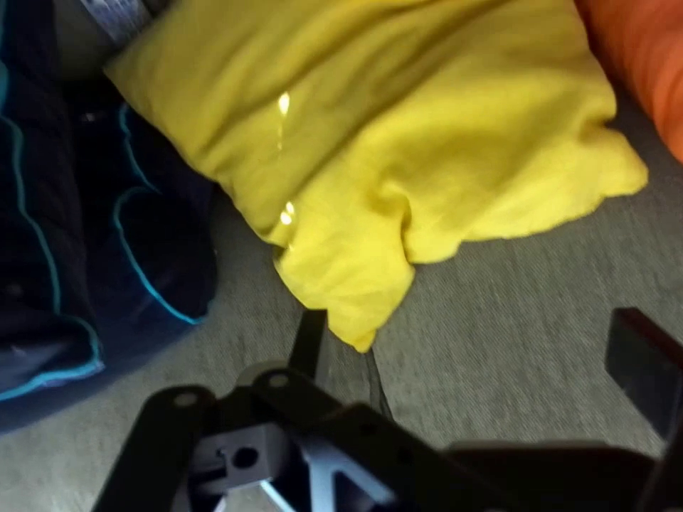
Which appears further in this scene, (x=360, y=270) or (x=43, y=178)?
(x=360, y=270)

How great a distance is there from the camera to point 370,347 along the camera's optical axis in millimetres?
565

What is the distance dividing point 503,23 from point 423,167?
5.07 inches

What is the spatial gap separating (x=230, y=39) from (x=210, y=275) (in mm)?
236

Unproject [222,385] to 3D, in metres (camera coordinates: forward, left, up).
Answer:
(0.576, 0.129, -0.141)

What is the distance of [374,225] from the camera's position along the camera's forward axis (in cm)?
45.1

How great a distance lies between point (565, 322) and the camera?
482 millimetres

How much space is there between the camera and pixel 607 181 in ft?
1.41

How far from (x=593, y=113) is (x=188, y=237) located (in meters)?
0.40

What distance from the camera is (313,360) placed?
128 mm

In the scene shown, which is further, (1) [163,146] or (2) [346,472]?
(1) [163,146]

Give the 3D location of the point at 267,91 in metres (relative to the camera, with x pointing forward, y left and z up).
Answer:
(0.470, 0.065, 0.146)

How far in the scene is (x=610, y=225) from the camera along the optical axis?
0.48m

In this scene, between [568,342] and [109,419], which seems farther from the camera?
[109,419]

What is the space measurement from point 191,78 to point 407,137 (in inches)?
8.43

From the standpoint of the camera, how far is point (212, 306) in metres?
0.60

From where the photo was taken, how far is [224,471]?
0.11m
